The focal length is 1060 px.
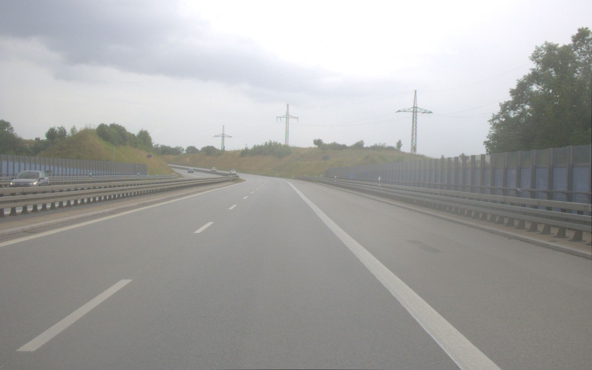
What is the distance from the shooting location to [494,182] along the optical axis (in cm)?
3944

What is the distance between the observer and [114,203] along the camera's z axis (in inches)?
1673

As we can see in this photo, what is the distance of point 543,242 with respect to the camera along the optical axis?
23.1m

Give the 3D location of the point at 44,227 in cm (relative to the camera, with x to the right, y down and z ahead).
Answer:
(-663, 121, 2808)

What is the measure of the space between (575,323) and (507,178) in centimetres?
2657

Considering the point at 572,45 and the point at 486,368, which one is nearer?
the point at 486,368

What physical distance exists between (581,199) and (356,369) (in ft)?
67.7

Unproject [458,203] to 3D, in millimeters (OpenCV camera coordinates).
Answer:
(5916, 778, 38089)

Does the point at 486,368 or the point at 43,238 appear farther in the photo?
the point at 43,238

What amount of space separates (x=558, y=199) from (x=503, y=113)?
1957 cm

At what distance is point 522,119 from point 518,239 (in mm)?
23676

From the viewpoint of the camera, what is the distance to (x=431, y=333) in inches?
398

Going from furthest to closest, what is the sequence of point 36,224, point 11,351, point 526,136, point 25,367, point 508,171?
point 526,136 > point 508,171 > point 36,224 > point 11,351 > point 25,367

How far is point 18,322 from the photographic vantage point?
10.7 metres

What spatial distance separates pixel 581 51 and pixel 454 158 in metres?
7.75

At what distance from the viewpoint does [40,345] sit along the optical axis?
30.1 ft

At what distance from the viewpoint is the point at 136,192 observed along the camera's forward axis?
52.8 meters

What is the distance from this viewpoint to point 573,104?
42172 millimetres

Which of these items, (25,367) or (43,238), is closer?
(25,367)

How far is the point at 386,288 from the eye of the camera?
45.8 ft

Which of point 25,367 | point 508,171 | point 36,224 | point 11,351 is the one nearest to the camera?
point 25,367

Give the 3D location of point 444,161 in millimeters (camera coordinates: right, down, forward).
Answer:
(7332, -950, 51426)

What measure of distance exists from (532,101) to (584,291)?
1334 inches
